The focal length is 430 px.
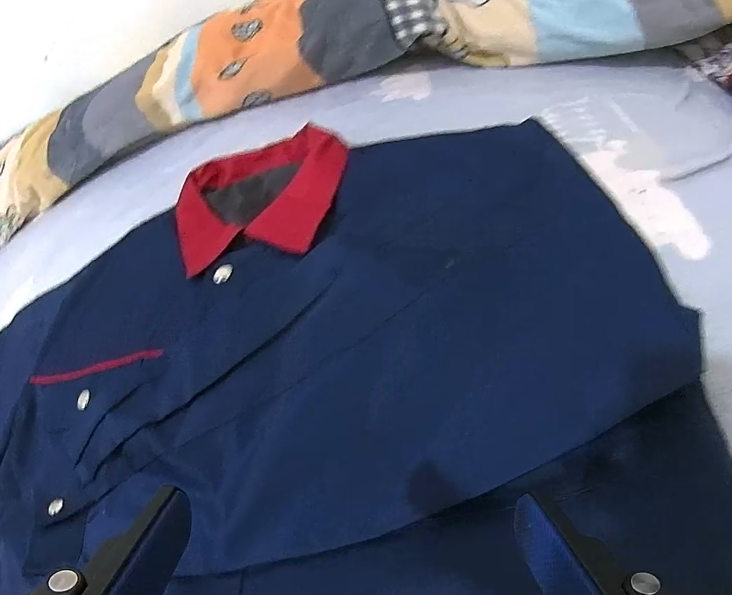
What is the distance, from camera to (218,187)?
40.2 cm

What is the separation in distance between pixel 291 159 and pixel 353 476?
29.4cm

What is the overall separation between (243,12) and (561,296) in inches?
23.35

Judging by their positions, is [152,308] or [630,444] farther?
[152,308]

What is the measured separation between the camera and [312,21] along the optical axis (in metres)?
0.454

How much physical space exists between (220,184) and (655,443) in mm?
409

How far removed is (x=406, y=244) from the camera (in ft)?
0.910

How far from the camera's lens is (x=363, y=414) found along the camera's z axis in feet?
0.709

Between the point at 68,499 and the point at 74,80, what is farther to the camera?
the point at 74,80

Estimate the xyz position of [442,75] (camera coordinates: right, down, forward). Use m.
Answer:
(0.090, -0.268, 0.462)

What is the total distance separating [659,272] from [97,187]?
0.718m

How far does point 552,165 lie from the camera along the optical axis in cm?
27.3

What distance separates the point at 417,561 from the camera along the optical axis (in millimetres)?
160

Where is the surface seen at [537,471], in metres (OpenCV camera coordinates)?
(0.077, 0.074, 0.170)

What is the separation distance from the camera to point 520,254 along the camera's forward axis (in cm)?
24.3

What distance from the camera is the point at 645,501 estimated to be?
0.141 m

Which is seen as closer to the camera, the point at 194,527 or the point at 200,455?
the point at 194,527
